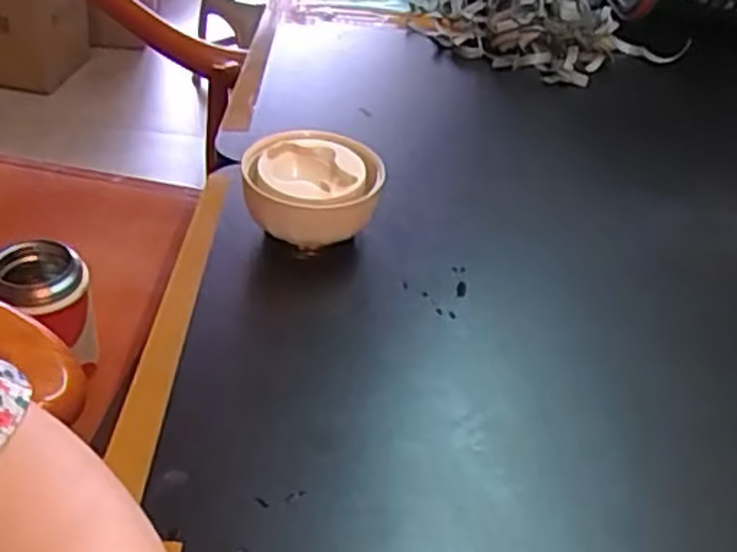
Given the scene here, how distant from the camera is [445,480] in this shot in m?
0.401

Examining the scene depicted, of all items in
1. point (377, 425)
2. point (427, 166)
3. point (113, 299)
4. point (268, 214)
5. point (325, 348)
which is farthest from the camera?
point (113, 299)

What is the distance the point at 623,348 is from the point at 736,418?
7.4cm

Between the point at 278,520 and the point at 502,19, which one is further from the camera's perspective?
the point at 502,19

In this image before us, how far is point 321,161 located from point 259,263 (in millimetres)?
87

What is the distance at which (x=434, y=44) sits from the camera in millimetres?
848

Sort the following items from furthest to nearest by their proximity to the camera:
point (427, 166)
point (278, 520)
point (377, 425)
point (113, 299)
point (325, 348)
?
point (113, 299) → point (427, 166) → point (325, 348) → point (377, 425) → point (278, 520)

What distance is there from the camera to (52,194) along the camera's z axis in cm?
110.8

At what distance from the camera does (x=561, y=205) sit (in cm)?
62.6

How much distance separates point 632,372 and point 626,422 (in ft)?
0.139

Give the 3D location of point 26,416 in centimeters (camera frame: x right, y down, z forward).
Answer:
(-13.9, 5.7, 32.7)

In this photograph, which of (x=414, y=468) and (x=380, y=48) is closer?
(x=414, y=468)

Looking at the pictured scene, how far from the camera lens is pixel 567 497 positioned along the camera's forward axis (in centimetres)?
39.8

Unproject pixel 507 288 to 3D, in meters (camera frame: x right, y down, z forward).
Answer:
(0.090, 0.008, 0.529)

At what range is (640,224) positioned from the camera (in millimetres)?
609

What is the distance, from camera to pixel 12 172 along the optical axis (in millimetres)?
1108

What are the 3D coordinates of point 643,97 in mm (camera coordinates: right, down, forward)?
(283, -184, 848)

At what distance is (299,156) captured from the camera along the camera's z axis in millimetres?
558

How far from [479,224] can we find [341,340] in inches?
6.56

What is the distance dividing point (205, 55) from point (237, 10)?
135.7cm

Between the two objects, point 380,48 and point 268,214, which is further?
point 380,48

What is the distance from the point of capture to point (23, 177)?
1.097 meters

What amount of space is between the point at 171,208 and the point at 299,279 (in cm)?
63.0
